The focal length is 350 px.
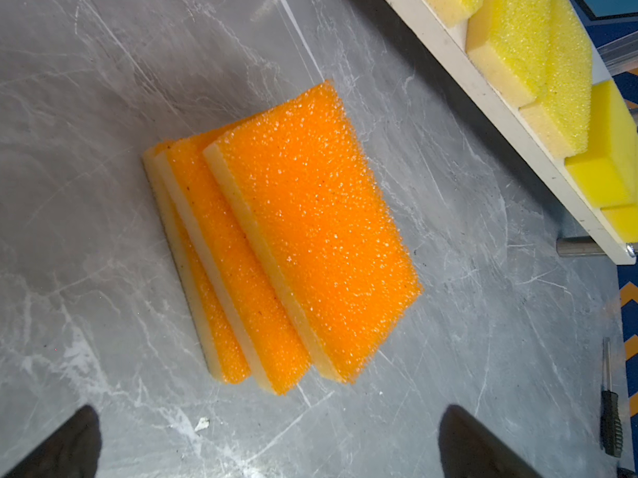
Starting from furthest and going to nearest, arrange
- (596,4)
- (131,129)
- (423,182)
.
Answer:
(596,4) → (423,182) → (131,129)

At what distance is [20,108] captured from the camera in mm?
135

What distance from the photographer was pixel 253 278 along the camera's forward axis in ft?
0.519

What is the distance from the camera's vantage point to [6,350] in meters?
0.128

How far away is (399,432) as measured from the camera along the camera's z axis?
0.909 ft

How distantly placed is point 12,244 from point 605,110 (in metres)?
0.443

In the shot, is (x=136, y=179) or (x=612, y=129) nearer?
(x=136, y=179)

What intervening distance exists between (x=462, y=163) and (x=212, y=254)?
29.4 centimetres

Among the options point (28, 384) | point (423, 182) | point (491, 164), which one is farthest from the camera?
point (491, 164)

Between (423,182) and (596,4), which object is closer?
(423,182)

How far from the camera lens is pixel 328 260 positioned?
0.521ft

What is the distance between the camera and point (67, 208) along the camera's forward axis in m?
0.145

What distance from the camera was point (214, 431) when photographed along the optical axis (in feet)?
0.604

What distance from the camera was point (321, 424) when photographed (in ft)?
0.756

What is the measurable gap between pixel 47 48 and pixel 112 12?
0.125 feet

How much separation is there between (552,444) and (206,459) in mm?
421

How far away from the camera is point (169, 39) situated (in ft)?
0.594

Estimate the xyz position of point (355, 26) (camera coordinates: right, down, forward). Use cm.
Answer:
(2.7, -15.8, 28.0)

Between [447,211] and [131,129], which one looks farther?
[447,211]

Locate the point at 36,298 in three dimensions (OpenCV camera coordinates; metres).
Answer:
(-0.120, 0.024, 0.136)

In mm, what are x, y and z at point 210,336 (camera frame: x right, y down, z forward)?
(-55, 45, 172)

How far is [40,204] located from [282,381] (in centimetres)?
13.1

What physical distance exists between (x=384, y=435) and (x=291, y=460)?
0.269 feet
